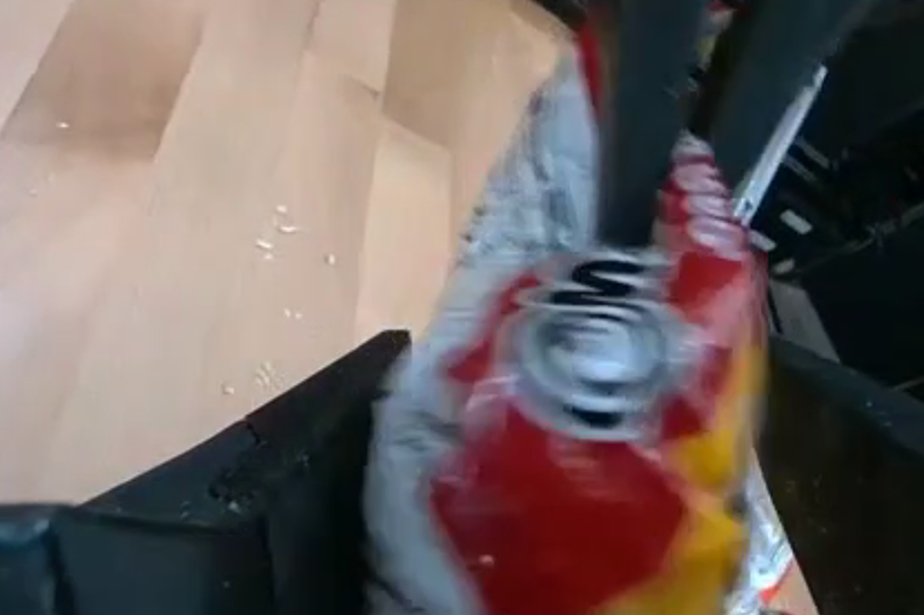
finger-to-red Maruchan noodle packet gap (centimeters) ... 5
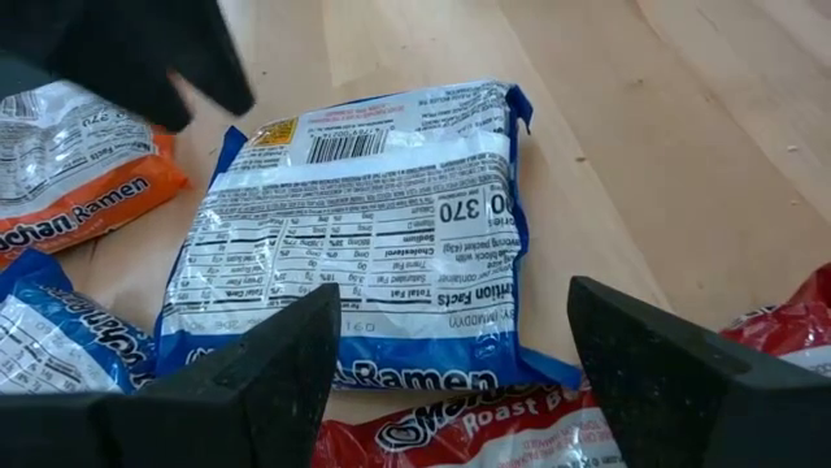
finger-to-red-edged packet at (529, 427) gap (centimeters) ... 4
